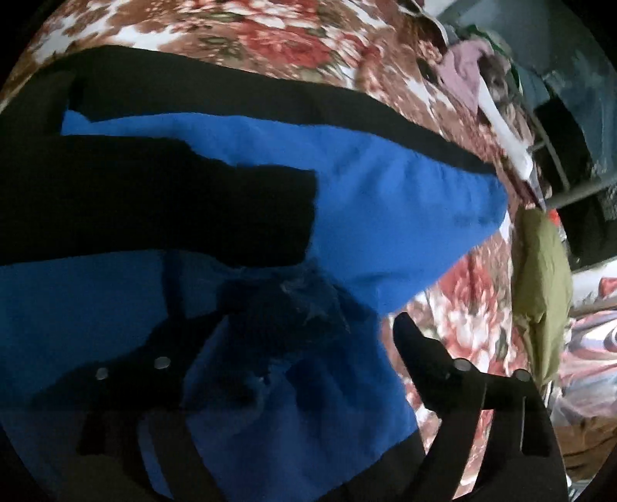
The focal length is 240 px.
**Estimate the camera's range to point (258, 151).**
The distance between the camera and point (258, 151) comes out to 150 mm.

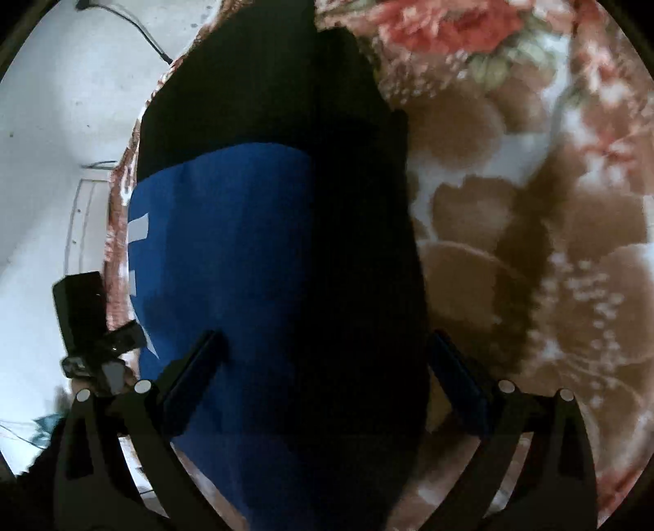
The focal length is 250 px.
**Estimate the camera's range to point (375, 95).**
The distance between the camera and point (375, 95) comes out to 138 mm.

